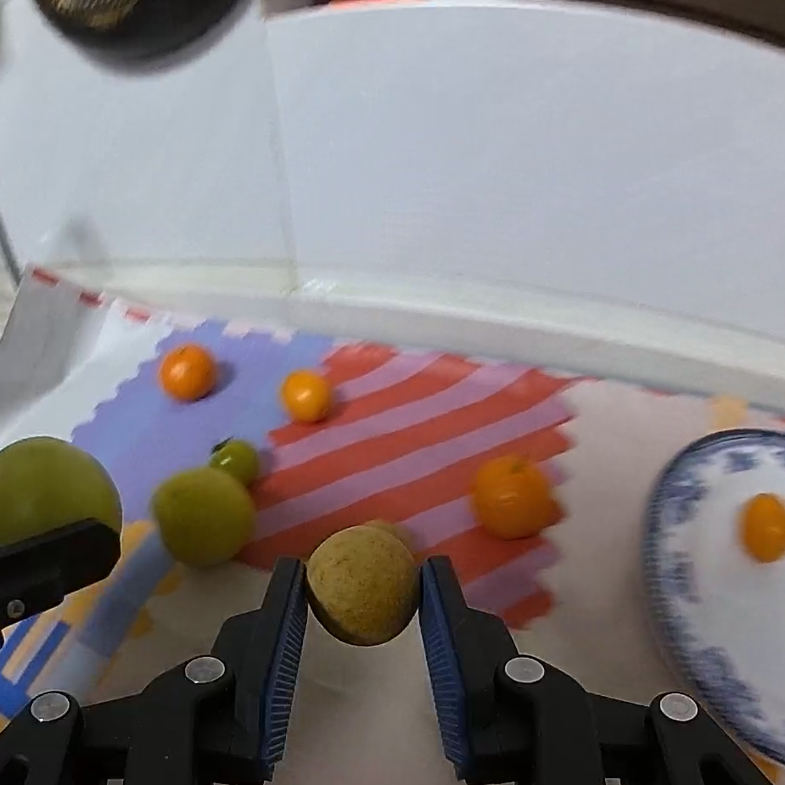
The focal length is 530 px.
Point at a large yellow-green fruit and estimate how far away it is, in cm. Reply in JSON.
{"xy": [200, 515], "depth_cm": 22.3}
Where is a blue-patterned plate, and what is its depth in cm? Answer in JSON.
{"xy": [736, 671], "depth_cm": 16.7}
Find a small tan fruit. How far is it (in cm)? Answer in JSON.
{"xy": [361, 584], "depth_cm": 9.9}
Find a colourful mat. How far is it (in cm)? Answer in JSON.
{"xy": [404, 400], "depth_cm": 33.5}
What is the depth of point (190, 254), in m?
0.399
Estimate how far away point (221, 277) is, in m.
0.396
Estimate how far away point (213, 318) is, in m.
0.413
